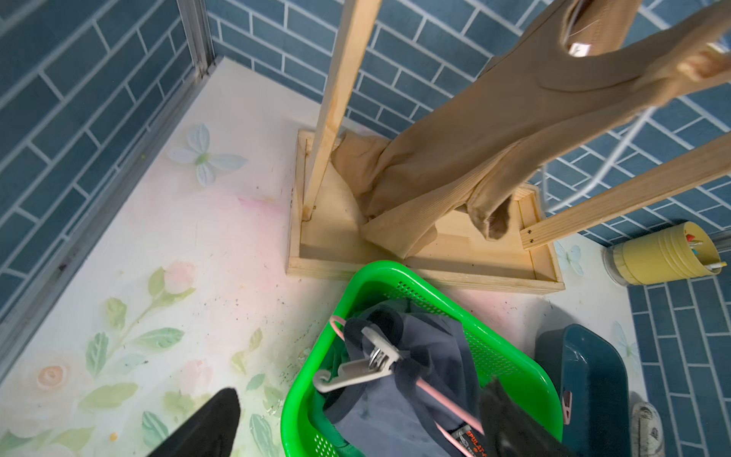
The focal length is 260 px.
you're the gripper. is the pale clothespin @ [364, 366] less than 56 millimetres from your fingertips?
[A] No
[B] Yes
[A]
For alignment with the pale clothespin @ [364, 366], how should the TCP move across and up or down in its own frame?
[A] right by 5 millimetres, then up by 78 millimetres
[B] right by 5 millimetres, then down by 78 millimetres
[B]
